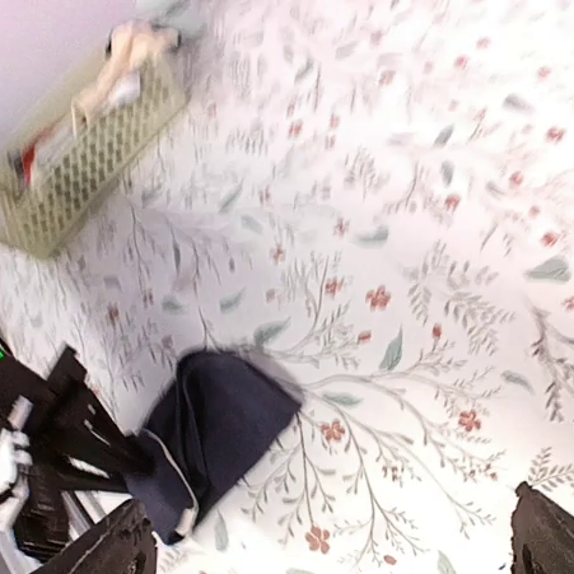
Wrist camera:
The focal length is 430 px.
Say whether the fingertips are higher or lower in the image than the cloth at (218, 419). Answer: lower
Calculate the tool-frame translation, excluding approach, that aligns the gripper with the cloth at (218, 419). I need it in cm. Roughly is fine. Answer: left by 8 centimeters, down by 11 centimeters
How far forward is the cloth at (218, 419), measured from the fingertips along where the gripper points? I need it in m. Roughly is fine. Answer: 0.17 meters
